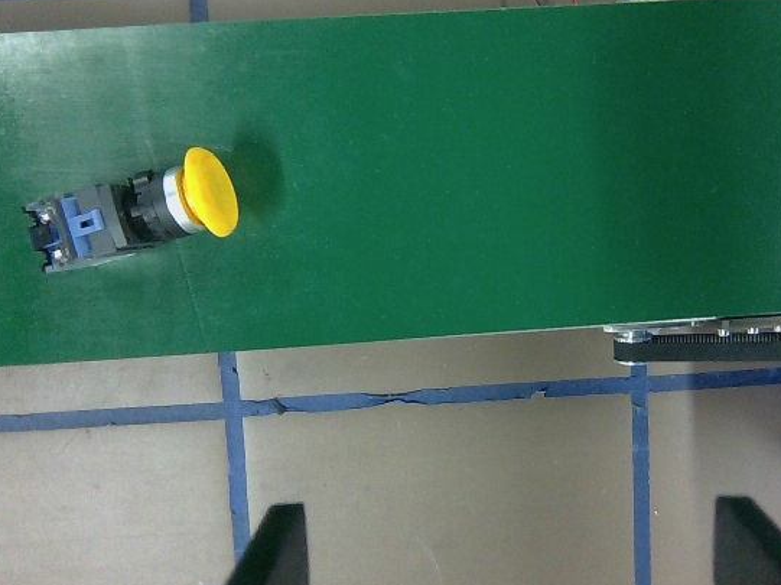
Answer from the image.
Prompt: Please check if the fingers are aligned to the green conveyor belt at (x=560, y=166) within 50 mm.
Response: no

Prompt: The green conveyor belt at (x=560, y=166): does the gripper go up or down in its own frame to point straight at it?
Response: up

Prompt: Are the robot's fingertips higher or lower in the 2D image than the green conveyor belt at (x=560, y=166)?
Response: lower

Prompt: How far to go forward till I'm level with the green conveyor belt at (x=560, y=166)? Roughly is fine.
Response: 0.15 m

